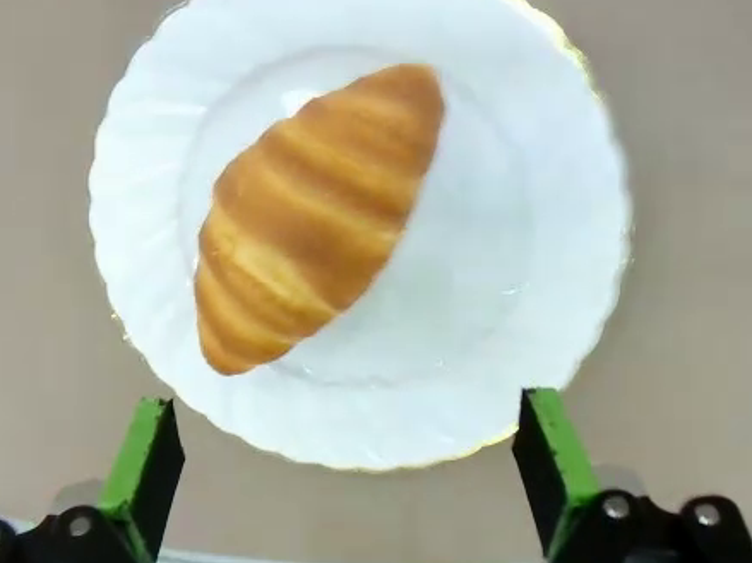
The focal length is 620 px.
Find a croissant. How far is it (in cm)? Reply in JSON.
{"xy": [310, 206], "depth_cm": 20.7}
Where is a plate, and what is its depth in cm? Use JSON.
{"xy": [494, 295], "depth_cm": 24.6}
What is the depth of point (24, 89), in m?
0.261
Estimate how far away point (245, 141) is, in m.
0.244
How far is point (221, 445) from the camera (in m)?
0.298
